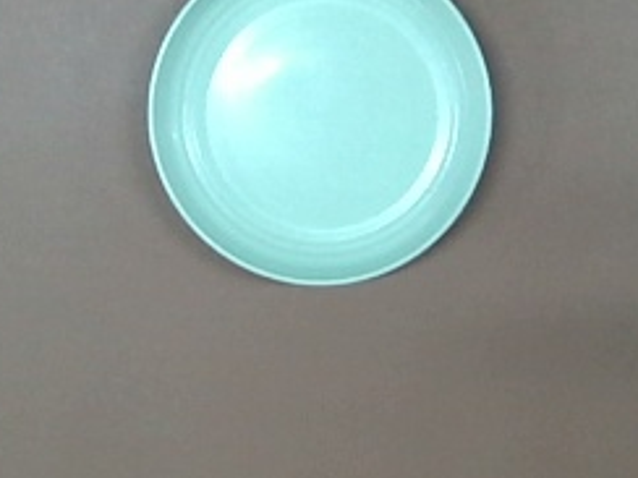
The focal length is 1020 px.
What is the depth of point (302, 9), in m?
0.604
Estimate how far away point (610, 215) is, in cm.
61.9
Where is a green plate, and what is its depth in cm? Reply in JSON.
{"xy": [322, 100], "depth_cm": 61.0}
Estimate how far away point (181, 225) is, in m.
0.626
